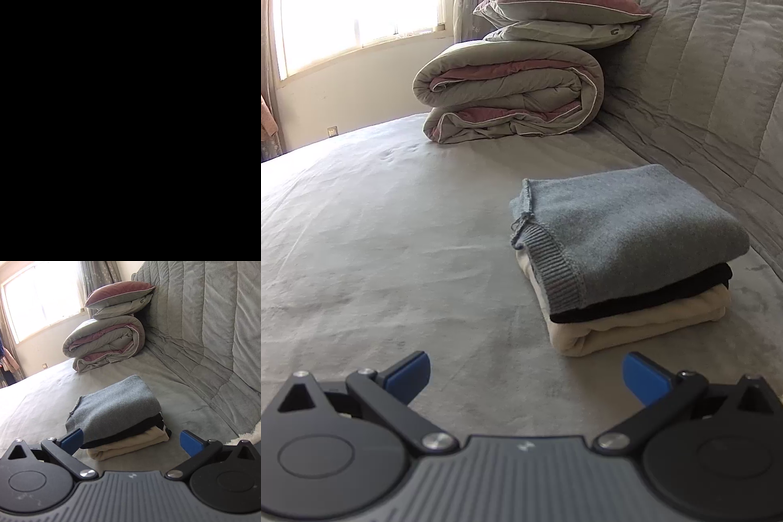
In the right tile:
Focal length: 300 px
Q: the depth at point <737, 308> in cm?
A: ~26.8 cm
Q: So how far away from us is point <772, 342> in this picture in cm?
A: ~22.7 cm
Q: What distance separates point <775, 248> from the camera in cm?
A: ~29.8 cm
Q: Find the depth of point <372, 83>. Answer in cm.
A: ~172.5 cm
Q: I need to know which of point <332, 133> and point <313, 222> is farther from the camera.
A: point <332, 133>
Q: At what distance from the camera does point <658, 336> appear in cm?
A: ~26.0 cm
